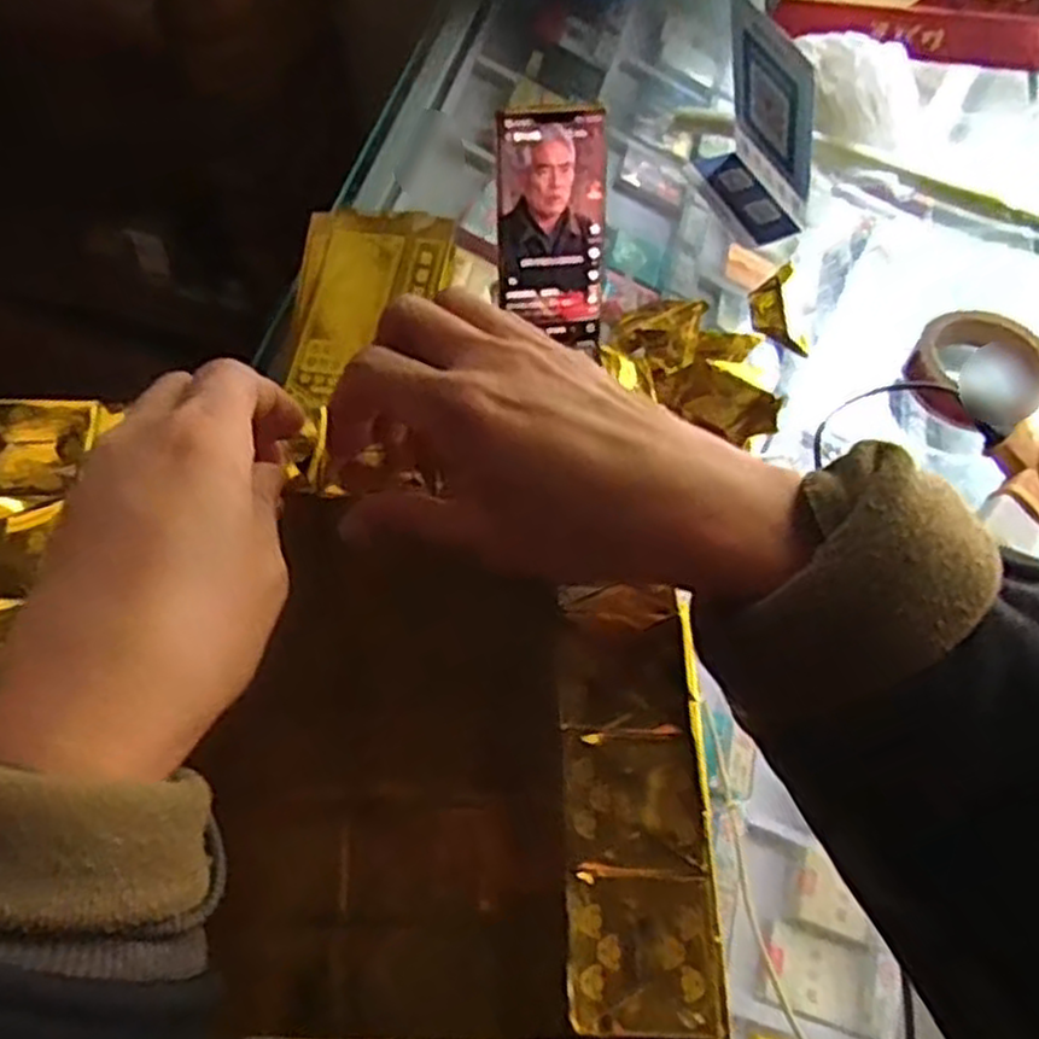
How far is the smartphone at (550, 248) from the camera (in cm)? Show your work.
Edge pixels: (553, 107), (553, 340)
Actual span across the view ≈ 16.2 cm
Span in the image = 340 - 107 = 233 px
Focal length ≈ 910 px
Depth = focal length · actual span / span in the image = 910 · 16.2 / 233 = 63.3 cm
